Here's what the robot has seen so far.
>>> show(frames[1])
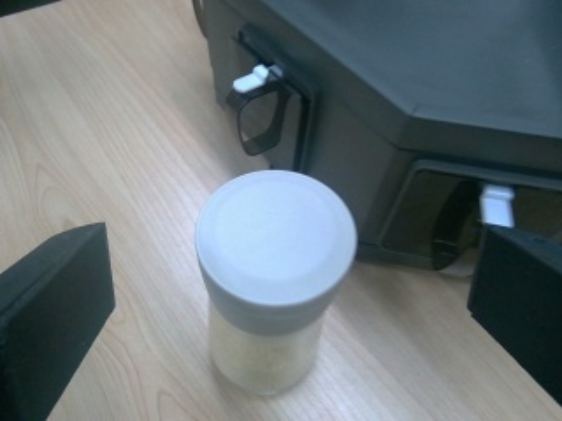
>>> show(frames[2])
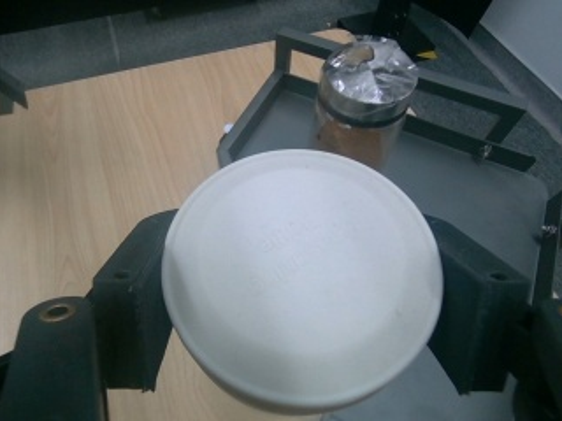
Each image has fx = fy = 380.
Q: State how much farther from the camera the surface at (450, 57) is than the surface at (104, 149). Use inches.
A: 50.3
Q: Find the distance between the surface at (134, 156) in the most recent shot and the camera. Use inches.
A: 21.9
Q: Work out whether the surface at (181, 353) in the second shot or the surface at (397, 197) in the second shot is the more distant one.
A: surface at (181, 353) in the second shot
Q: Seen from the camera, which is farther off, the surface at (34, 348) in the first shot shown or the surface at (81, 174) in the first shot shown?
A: surface at (81, 174) in the first shot shown
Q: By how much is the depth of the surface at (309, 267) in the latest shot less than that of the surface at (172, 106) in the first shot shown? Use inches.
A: 15.8
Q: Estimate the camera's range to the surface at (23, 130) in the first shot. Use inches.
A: 17.5
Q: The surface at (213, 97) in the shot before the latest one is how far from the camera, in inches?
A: 19.7
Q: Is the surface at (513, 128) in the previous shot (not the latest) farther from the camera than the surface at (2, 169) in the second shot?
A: No
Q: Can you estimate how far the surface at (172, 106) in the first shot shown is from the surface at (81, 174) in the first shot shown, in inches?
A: 5.8
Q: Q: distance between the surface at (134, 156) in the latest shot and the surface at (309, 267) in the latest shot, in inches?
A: 20.9
